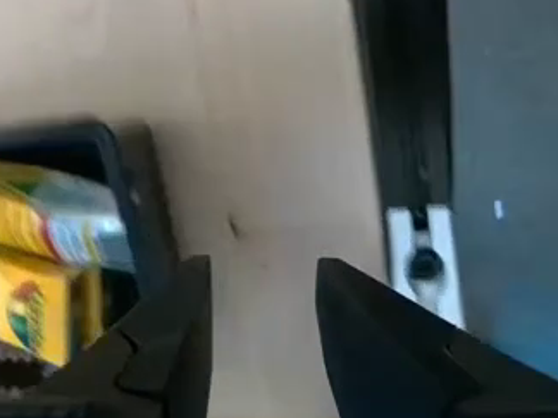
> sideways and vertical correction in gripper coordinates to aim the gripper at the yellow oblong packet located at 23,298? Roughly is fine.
8 cm to the left, 5 cm down
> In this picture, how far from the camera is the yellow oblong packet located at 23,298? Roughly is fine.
Approximately 20 cm
